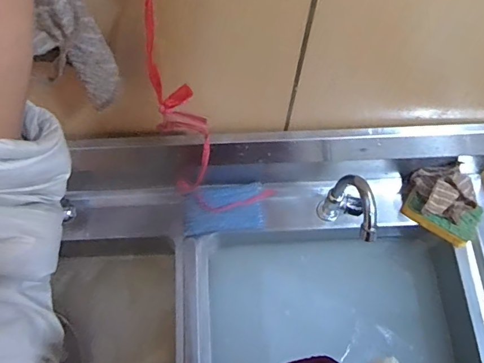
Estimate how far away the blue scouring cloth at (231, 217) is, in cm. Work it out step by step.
Opposite edges: (184, 214), (262, 205)
True span ≈ 12.8 cm
Span in the image = √((262 - 184)² + (214 - 205)²) = 79 px
Focal length ≈ 440 px
Depth = focal length · true span / span in the image = 440 · 12.8 / 79 = 71.3 cm
